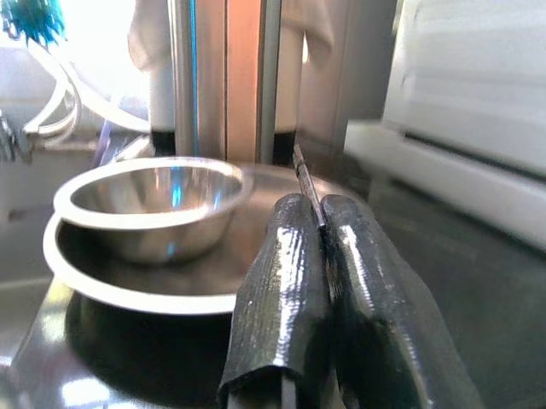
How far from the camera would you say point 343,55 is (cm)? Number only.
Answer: 65.1
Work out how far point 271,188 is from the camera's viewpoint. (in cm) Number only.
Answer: 28.2
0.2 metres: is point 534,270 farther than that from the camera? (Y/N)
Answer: Y
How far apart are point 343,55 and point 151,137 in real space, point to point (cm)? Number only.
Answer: 40.0
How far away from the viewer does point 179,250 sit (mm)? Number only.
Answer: 201
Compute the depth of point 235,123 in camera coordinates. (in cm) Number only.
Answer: 37.2
